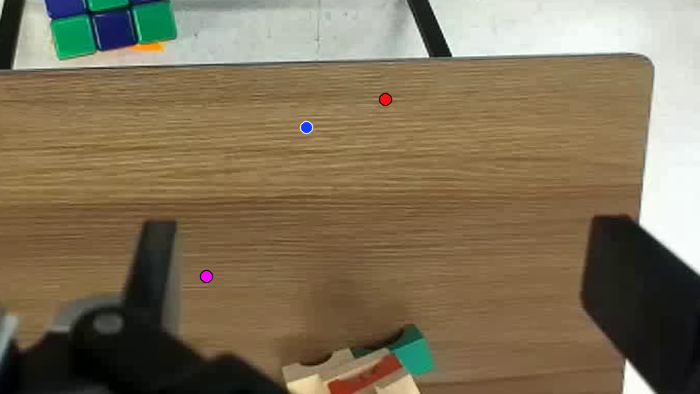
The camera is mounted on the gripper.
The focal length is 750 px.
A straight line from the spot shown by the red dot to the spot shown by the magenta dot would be 206 mm long.
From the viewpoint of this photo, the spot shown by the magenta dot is 620 mm away.
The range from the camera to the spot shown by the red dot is 613 mm.
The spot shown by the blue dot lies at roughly 606 mm from the camera.
